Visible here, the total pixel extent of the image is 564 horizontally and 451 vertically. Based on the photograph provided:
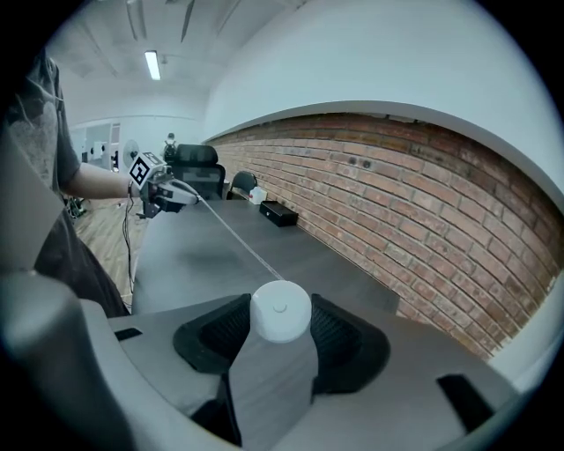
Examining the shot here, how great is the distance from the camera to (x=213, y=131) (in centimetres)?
188.5

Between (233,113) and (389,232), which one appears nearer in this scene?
(389,232)

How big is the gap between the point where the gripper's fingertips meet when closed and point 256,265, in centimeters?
37.2

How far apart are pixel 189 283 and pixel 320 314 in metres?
0.395

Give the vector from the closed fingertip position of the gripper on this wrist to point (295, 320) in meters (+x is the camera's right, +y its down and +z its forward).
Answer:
(0.016, 0.014, -0.019)

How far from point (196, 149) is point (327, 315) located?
1.269 metres

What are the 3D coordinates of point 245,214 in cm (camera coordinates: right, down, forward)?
(-24.2, -9.9, 83.3)

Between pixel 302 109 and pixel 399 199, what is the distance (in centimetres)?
66.2

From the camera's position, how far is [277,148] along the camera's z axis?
36.45 inches

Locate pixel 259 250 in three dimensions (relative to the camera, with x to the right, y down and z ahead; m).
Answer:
(-0.097, 0.086, 0.542)

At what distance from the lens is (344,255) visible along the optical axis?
0.640m

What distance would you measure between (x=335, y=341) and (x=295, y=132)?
100.8 cm

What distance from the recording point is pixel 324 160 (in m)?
0.656

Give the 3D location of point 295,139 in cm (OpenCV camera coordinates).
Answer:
(8.3, -59.7, 77.9)

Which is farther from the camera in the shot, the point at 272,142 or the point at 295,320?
the point at 272,142

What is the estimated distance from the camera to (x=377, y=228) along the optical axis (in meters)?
0.505

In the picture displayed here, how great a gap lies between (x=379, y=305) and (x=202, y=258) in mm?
662

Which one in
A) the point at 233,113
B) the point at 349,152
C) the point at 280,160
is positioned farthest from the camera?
the point at 233,113

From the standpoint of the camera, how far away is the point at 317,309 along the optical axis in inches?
3.24

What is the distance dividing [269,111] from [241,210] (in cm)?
72.3

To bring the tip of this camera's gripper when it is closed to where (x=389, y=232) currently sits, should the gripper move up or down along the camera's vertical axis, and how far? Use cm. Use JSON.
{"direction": "up", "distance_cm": 4.4}

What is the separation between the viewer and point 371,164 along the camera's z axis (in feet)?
1.585

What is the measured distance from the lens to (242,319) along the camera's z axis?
0.084m

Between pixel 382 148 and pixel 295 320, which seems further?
pixel 382 148

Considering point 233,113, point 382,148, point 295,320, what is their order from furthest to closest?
1. point 233,113
2. point 382,148
3. point 295,320

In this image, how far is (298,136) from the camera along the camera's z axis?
0.760 metres

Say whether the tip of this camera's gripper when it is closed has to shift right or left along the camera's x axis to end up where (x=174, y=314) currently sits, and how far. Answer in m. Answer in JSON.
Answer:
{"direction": "left", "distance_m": 0.249}
